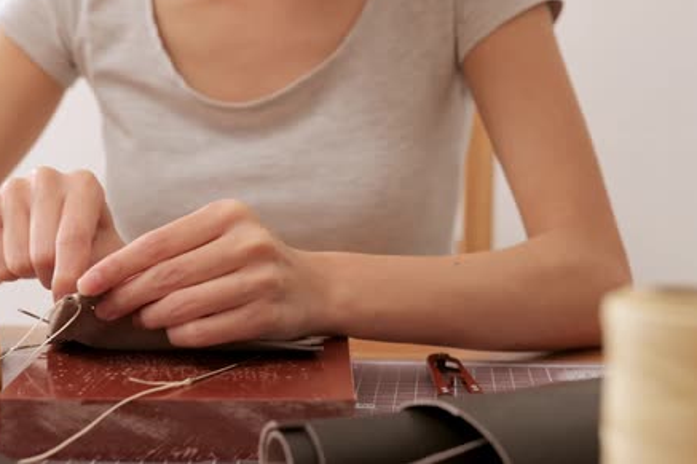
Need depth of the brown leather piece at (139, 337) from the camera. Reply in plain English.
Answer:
The brown leather piece at (139, 337) lies at roughly 106.1 cm from the camera.
